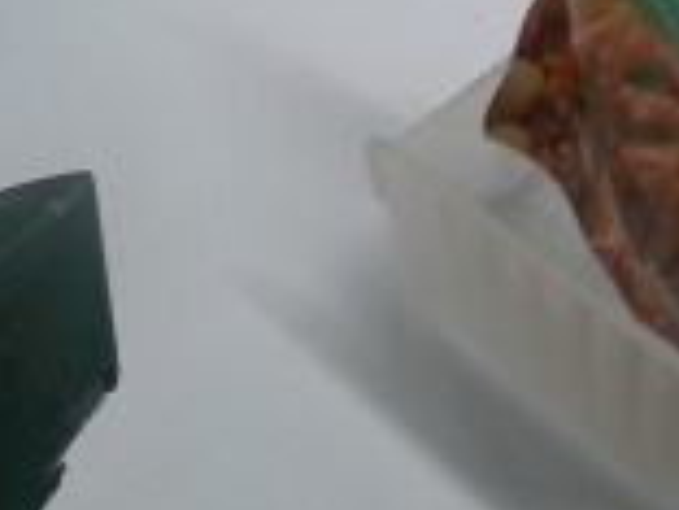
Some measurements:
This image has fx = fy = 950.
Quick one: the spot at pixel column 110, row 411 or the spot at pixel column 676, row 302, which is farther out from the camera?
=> the spot at pixel column 110, row 411
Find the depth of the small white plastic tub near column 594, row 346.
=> 0.235 m
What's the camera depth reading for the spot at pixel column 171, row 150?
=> 0.374 m
